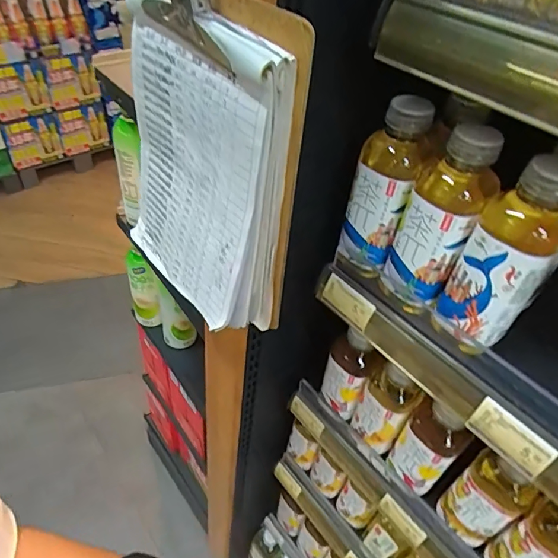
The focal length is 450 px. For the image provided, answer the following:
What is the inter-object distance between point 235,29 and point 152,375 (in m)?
1.078

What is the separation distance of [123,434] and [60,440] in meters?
0.257

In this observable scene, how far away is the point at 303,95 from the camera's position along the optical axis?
1.013ft

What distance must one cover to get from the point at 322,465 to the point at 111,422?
4.442 feet

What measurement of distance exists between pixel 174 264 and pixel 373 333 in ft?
0.862

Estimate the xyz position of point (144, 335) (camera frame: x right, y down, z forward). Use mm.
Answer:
(-349, 148, 1152)

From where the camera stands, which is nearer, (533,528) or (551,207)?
(551,207)

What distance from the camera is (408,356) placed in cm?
55.2

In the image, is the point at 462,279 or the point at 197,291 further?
the point at 197,291

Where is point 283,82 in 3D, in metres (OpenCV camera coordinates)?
(0.002, -0.136, 0.309)

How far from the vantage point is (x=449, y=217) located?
15.39 inches

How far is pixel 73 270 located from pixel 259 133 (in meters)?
2.388

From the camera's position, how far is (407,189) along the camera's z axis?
0.427 m

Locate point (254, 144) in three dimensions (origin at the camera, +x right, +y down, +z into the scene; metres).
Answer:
(-0.019, -0.099, 0.331)

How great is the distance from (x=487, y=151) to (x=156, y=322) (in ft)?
2.858

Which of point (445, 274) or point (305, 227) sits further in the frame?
point (305, 227)

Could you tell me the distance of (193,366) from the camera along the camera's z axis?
1.088 metres

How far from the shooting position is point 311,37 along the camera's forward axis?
0.286 meters

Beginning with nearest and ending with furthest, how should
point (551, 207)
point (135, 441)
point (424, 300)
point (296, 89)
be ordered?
point (296, 89) < point (551, 207) < point (424, 300) < point (135, 441)

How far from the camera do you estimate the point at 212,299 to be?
0.454m

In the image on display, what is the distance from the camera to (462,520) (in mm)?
543

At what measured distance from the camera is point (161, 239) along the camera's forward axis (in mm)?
497

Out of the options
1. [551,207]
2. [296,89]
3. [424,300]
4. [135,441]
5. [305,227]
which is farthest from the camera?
[135,441]
